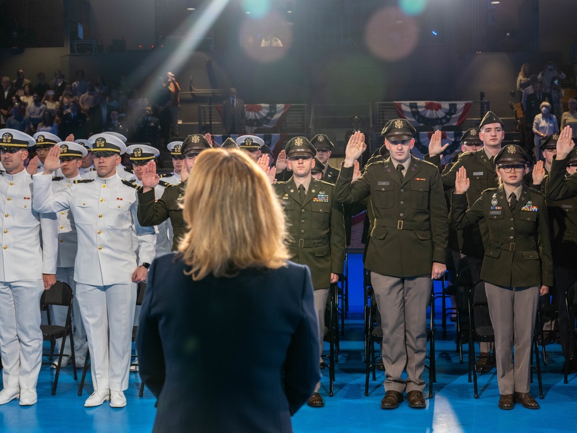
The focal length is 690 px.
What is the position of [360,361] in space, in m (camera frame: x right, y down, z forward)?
(0.72, 1.45, 6.91)

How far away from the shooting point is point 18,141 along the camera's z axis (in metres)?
5.71

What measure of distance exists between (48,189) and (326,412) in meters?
2.86

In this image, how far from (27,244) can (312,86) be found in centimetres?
1468

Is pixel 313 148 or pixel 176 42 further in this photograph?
pixel 176 42

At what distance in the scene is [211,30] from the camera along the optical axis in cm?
2116

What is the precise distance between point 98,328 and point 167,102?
11.7m

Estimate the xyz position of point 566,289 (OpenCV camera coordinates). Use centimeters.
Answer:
(269, 70, 670)

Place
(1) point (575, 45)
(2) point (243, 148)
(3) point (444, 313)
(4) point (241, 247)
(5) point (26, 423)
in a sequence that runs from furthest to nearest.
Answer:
1. (1) point (575, 45)
2. (3) point (444, 313)
3. (2) point (243, 148)
4. (5) point (26, 423)
5. (4) point (241, 247)

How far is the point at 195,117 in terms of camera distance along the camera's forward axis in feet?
62.2

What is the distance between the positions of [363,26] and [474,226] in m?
14.3

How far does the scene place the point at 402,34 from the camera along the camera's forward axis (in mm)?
19633

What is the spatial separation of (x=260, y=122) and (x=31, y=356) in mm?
11290

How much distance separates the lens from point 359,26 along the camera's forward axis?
20.0m

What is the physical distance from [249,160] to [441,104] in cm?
1388

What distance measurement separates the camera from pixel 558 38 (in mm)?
19695

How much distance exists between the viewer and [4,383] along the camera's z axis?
5.77 metres

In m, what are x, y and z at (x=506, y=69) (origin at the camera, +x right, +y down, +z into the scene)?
(6.00, -4.05, 19.04)

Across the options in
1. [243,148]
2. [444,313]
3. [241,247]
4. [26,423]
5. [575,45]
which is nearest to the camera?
[241,247]

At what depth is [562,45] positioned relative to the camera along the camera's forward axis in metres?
19.6

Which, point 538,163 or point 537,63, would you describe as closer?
point 538,163

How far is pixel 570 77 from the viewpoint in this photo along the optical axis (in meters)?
18.7

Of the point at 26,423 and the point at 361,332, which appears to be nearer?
the point at 26,423
